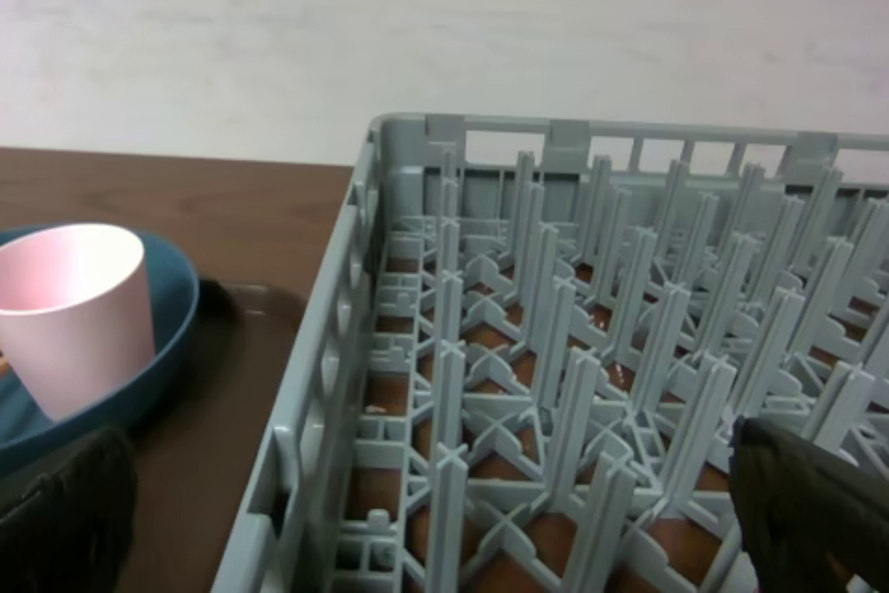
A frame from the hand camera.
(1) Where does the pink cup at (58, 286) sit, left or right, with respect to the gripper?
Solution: It's left for the pink cup at (58, 286).
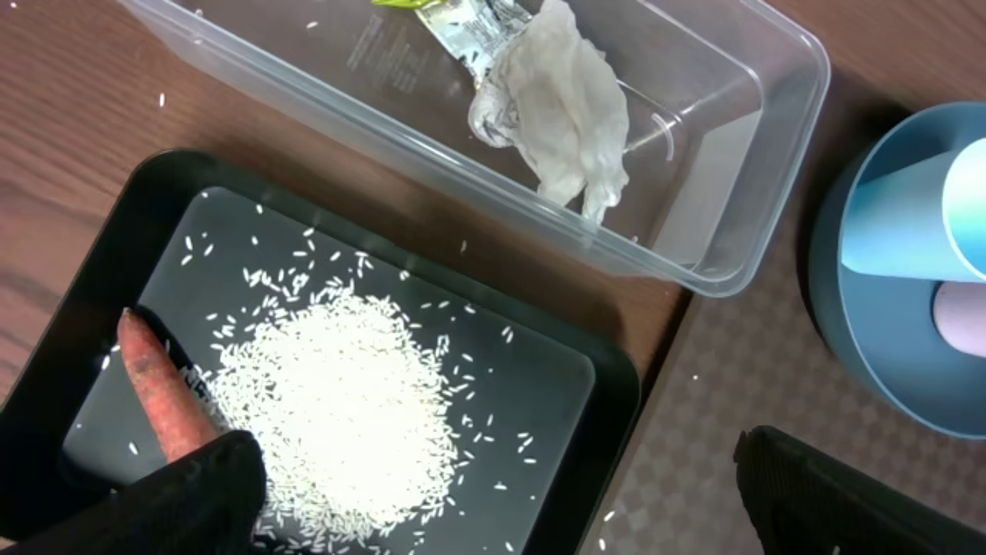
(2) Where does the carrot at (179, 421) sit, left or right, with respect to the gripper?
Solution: It's left for the carrot at (179, 421).
